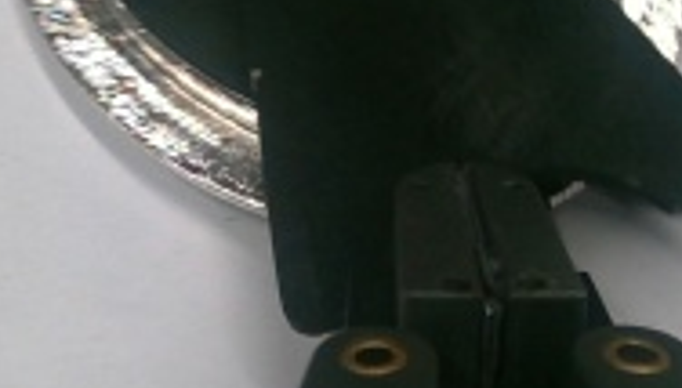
1. What's the camera depth reading for the foil pan seen at x=59, y=1? In mm, please. Just the number.
132
2. What depth would a depth sensor at the camera report for the surface at x=502, y=237? In mm, please. Just the number.
81
3. How far into the scene is the surface at x=186, y=106, counting from the camera? In mm, please. Just the number.
117
